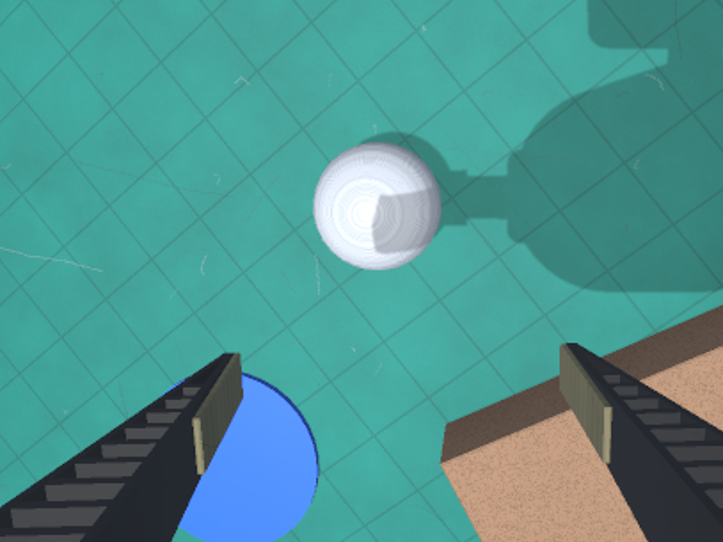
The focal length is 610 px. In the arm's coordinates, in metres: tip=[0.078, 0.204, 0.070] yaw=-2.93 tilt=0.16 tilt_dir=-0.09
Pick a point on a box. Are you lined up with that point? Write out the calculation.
Box: at (560, 477)
Going straight down, the gripper lands at: (447, 242)
Gap right in the image ≈ 0.049 m
Gap up in the image ≈ -0.095 m
Image right, in the arm's axes = (cos(yaw), sin(yaw)) = (cos(-2.93), sin(-2.93)) = (-0.978, -0.210)
Image up, in the arm's axes = (-sin(yaw), cos(yaw)) = (0.210, -0.978)
Move = gap right × image right + gap up × image up = 0.049 × (-0.978, -0.210) + (-0.095) × (0.210, -0.978) = (-0.068, 0.083) m
Target = tip + move = (0.078, 0.204) + (-0.068, 0.083) = (0.010, 0.287) m
Length of the move = √((-0.068)² + 0.083²) = 0.107 m
Lined up (within 0.02 m)? 0.107 ≥ 0.02, so no
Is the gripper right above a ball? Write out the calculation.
Ball: at (377, 207)
Going straight down, the gripper lands at: (447, 242)
Gap right in the image ≈ -0.024 m
Gap up in the image ≈ 0.025 m
Image right, in the arm's axes = (cos(yaw), sin(yaw)) = (cos(-2.93), sin(-2.93)) = (-0.978, -0.210)
Image up, in the arm's axes = (-sin(yaw), cos(yaw)) = (0.210, -0.978)
Move = gap right × image right + gap up × image up = -0.024 × (-0.978, -0.210) + 0.025 × (0.210, -0.978) = (0.029, -0.019) m
Target = tip + move = (0.078, 0.204) + (0.029, -0.019) = (0.107, 0.185) m
Length of the move = √(0.029² + (-0.019)²) = 0.035 m
Lined up (within 0.02 m)? 0.035 ≥ 0.02, so no
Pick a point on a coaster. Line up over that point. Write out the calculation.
Coaster: at (256, 473)
Going straight down, the gripper lands at: (447, 242)
Gap right in the image ≈ -0.103 m
Gap up in the image ≈ -0.124 m
Image right, in the arm's axes = (cos(yaw), sin(yaw)) = (cos(-2.93), sin(-2.93)) = (-0.978, -0.210)
Image up, in the arm's axes = (-sin(yaw), cos(yaw)) = (0.210, -0.978)
Move = gap right × image right + gap up × image up = -0.103 × (-0.978, -0.210) + (-0.124) × (0.210, -0.978) = (0.075, 0.143) m
Target = tip + move = (0.078, 0.204) + (0.075, 0.143) = (0.153, 0.347) m
Length of the move = √(0.075² + 0.143²) = 0.161 m
Lined up already (within 0.02 m)? 0.161 ≥ 0.02, so no
